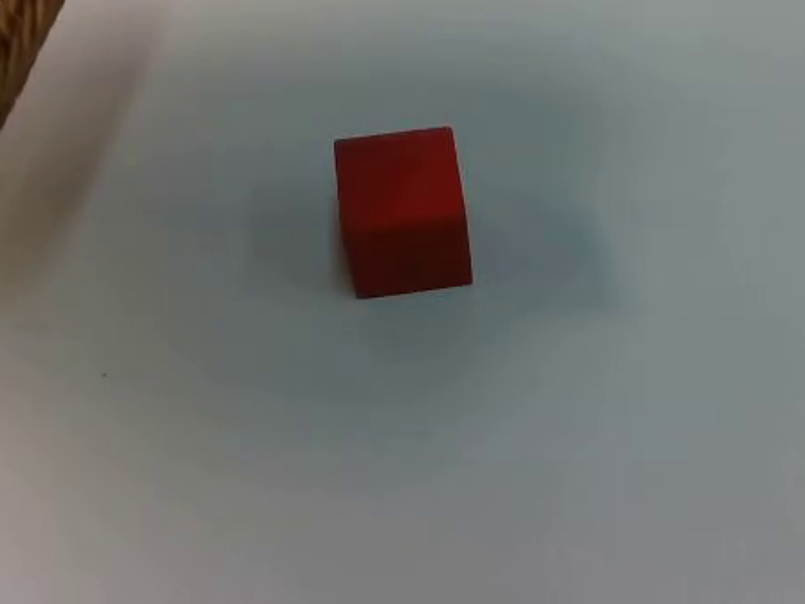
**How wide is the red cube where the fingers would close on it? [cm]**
4.9

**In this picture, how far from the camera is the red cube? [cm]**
43.4

